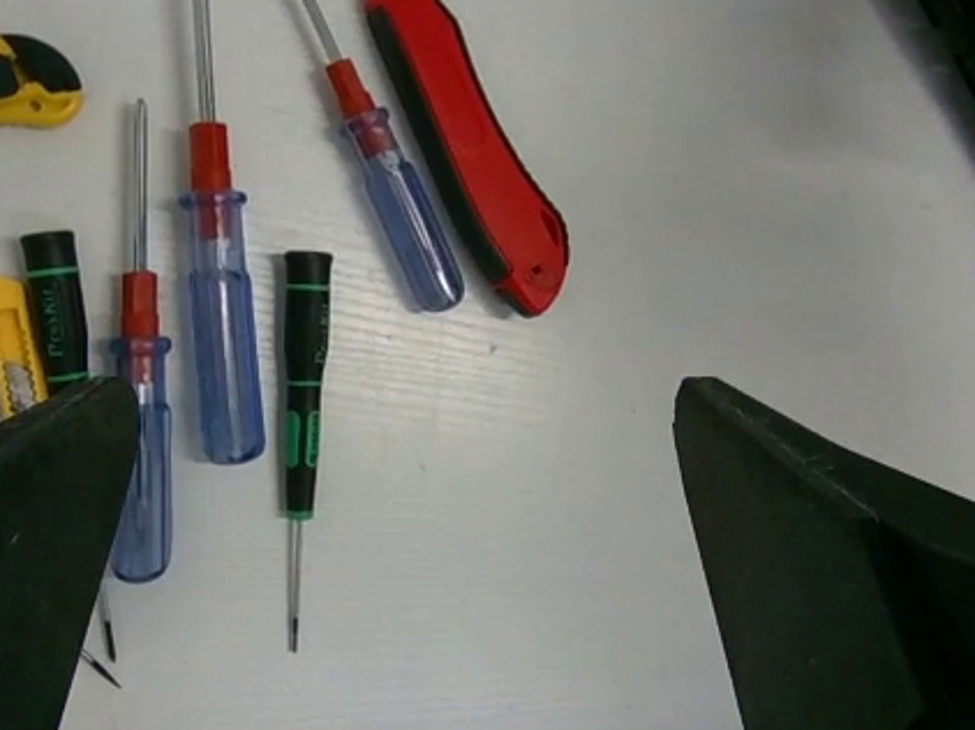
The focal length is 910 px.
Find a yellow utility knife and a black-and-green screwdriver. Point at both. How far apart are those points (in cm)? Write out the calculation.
Yellow utility knife: pixel (8, 77), depth ~ 28.6 cm
Black-and-green screwdriver: pixel (306, 313), depth ~ 32.3 cm
Offset across the image ~ 11.8 cm
Depth offset = 32.3 - 28.6 = 3.7 cm
Distance = sqrt(offset across the image**2 + depth offset**2) = sqrt(11.8**2 + 3.7**2) = 12.4 cm
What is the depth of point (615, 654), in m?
0.387
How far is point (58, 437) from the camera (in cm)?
12.1
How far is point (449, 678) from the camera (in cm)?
35.3
